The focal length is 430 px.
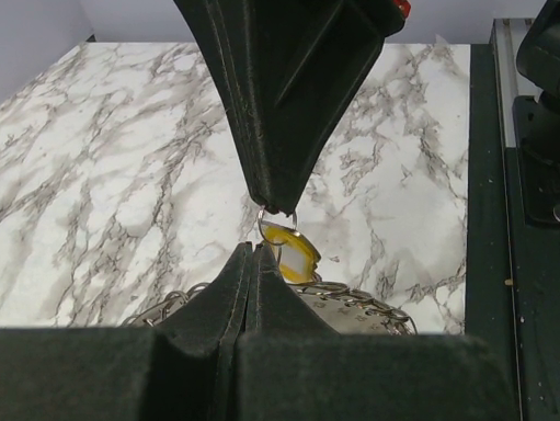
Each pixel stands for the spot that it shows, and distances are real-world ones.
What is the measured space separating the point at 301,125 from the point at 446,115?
40.7 cm

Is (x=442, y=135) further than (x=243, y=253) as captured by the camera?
Yes

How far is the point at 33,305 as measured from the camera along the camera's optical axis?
393 mm

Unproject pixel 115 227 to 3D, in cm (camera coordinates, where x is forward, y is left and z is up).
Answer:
(44.9, 17.3, -1.8)

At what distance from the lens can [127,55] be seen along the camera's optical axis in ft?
2.459

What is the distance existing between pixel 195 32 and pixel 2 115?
2.125 ft

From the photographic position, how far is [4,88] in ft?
2.285

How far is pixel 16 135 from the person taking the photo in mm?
610

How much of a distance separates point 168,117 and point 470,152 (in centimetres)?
38.5

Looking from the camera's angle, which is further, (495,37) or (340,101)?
(495,37)

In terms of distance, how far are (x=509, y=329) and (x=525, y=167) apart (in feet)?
0.574

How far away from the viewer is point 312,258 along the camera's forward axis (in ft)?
0.550

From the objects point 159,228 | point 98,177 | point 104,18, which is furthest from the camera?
point 104,18

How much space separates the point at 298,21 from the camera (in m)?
0.154

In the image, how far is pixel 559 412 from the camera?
0.279m

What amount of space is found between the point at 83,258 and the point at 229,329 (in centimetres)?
39.5

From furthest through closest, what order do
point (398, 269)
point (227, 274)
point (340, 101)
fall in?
point (398, 269) → point (340, 101) → point (227, 274)

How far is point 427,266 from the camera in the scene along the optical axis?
366 millimetres

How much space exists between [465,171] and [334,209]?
0.462 ft

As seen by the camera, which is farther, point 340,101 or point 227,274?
point 340,101

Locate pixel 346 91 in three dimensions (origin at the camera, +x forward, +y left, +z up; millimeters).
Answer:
(163, -25, 45)

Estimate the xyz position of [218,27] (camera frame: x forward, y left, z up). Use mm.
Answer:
(146, 21, 63)

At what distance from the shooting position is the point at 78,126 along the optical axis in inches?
23.76
